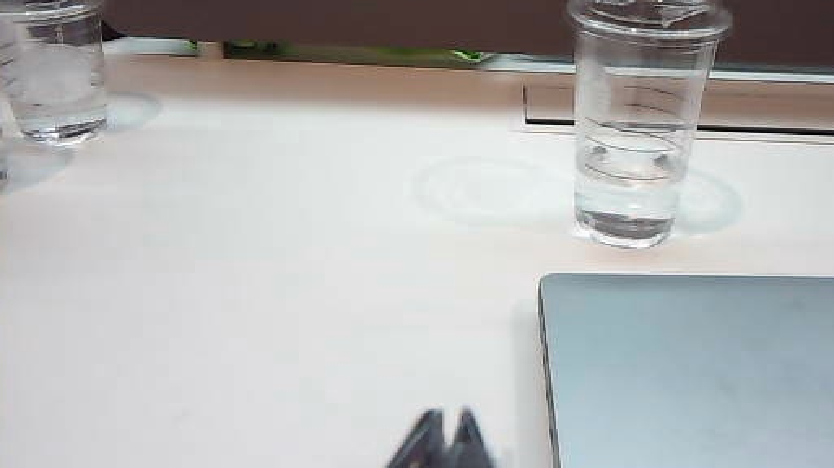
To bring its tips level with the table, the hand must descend 6.8 in.
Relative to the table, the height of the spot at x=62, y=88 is 1.5 in.
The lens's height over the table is 9.8 in.
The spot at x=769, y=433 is 0.8 in above the table.
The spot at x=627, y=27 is 5.6 in above the table.
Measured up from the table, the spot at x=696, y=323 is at 0.8 in.
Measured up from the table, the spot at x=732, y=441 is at 0.8 in.
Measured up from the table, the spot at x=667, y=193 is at 1.4 in.
